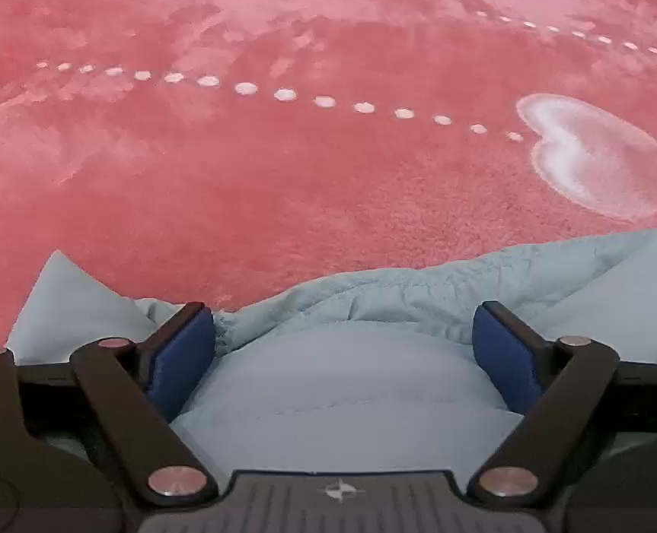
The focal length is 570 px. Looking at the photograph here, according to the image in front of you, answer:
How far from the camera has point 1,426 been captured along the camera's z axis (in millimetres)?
68

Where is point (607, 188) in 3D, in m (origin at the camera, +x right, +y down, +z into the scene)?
(0.116, -0.030, 0.214)

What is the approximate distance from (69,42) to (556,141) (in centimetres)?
26.3

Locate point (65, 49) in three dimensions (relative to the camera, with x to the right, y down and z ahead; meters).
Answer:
(-0.147, -0.114, 0.271)

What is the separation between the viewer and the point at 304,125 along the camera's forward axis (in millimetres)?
235

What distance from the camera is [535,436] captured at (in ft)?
0.235

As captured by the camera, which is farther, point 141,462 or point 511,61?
point 511,61

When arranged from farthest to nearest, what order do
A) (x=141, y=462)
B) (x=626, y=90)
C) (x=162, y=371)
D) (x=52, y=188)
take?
1. (x=626, y=90)
2. (x=52, y=188)
3. (x=162, y=371)
4. (x=141, y=462)

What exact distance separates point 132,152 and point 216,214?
0.172 feet

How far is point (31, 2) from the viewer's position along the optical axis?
31.4cm

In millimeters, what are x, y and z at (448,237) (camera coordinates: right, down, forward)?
(42, -10, 193)

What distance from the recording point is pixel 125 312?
13.7cm

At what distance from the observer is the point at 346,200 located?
20.4cm

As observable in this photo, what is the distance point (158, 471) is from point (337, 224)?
13.8cm

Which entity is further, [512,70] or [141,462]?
[512,70]

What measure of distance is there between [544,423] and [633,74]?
0.292 meters

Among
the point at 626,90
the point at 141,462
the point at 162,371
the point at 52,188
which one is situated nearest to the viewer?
the point at 141,462

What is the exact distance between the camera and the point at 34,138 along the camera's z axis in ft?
0.701

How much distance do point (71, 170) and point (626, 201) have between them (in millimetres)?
223

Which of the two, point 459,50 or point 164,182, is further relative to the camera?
point 459,50

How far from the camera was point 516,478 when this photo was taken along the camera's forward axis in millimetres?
64

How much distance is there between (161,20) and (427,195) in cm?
20.0

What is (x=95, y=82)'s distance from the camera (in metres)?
0.249
